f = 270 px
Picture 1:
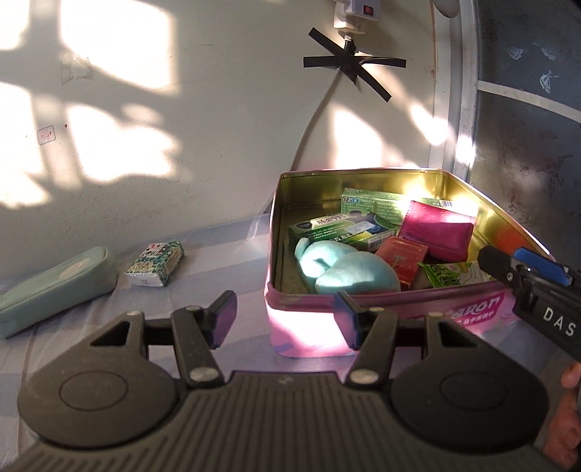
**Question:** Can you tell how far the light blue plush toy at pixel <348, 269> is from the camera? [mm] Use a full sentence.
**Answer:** Looking through the camera, the light blue plush toy at pixel <348, 269> is about 193 mm away.

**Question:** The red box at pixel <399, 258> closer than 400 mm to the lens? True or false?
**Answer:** True.

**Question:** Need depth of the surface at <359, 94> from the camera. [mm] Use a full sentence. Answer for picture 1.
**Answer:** Measured from the camera, the surface at <359, 94> is 428 mm away.

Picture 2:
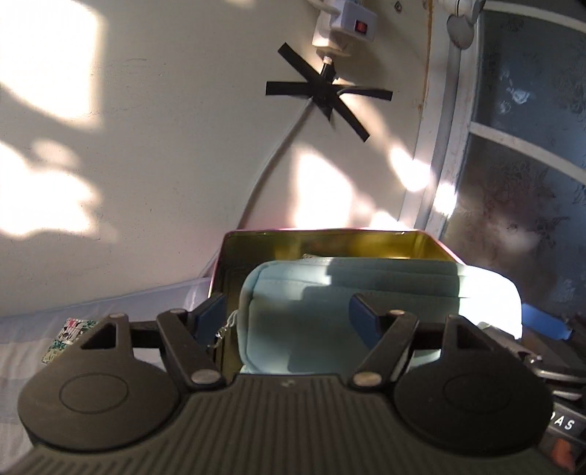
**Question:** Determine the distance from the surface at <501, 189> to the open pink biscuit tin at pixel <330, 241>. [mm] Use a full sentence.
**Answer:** The surface at <501, 189> and the open pink biscuit tin at pixel <330, 241> sit about 352 mm from each other.

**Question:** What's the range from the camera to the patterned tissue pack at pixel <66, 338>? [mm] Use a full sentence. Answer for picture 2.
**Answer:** The patterned tissue pack at pixel <66, 338> lies at roughly 201 mm from the camera.

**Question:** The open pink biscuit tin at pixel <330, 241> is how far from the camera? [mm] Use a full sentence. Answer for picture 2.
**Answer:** Judging by eye, the open pink biscuit tin at pixel <330, 241> is 378 mm from the camera.

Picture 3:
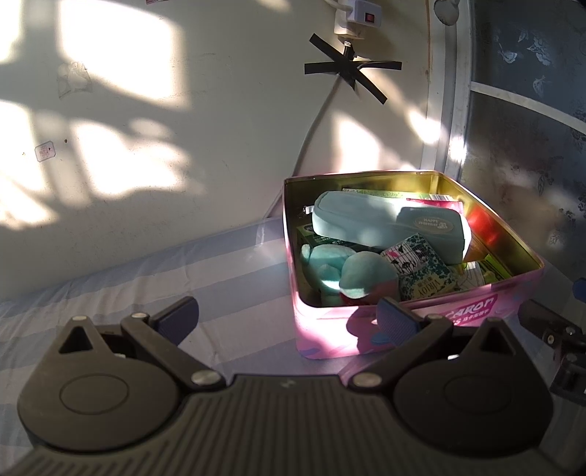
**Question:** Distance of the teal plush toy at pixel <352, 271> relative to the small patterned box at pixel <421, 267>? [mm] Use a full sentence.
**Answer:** The small patterned box at pixel <421, 267> and the teal plush toy at pixel <352, 271> sit about 89 mm from each other.

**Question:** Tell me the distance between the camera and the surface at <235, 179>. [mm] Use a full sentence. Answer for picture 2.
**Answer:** Looking through the camera, the surface at <235, 179> is about 333 mm away.

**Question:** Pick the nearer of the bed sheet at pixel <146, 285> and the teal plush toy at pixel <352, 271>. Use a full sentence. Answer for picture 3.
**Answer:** Of the bed sheet at pixel <146, 285> and the teal plush toy at pixel <352, 271>, nearest the camera position is the teal plush toy.

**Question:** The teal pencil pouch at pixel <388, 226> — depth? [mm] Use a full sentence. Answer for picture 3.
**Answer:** Looking through the camera, the teal pencil pouch at pixel <388, 226> is about 320 mm away.

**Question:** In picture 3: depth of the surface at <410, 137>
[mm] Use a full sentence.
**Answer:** The surface at <410, 137> lies at roughly 556 mm from the camera.

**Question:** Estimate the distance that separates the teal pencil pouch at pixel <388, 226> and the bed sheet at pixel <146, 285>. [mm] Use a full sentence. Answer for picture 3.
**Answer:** A string stretched from the teal pencil pouch at pixel <388, 226> to the bed sheet at pixel <146, 285> would measure 330 mm.

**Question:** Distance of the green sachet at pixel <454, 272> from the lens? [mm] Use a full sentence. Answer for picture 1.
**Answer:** The z-distance from the camera to the green sachet at pixel <454, 272> is 241 mm.

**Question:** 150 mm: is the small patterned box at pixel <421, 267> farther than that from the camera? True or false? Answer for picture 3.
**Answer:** True.

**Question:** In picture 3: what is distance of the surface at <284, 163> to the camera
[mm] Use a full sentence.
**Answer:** The range from the camera to the surface at <284, 163> is 450 mm.

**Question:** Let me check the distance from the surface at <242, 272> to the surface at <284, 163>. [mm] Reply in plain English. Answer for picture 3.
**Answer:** Straight-line distance, the surface at <242, 272> to the surface at <284, 163>: 200 mm.

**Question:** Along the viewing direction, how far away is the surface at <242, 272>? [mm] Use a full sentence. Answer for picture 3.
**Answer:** In camera coordinates, the surface at <242, 272> has a depth of 359 mm.

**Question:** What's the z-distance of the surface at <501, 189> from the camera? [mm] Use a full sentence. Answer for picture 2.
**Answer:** The z-distance from the camera to the surface at <501, 189> is 386 mm.

